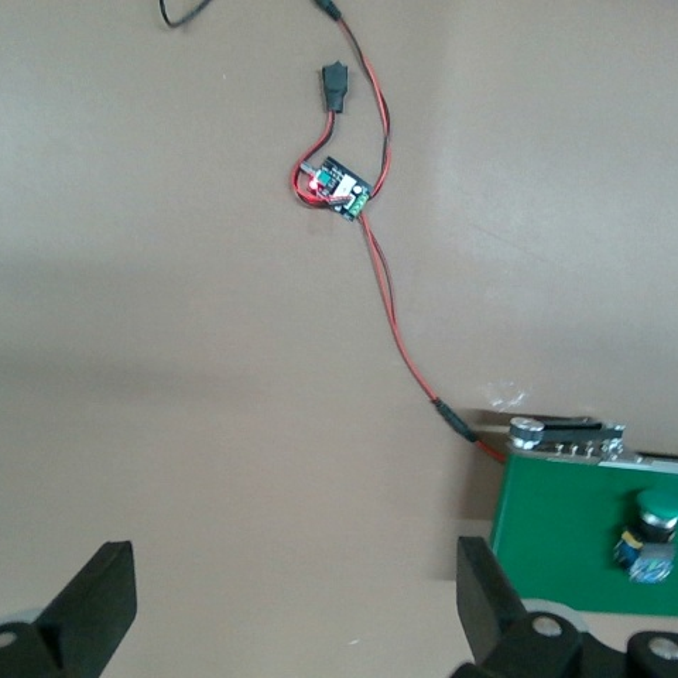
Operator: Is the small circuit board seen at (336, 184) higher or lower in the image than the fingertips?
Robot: higher
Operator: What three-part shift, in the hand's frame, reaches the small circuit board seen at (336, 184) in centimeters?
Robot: right by 1.3, up by 17.4 and forward by 32.8
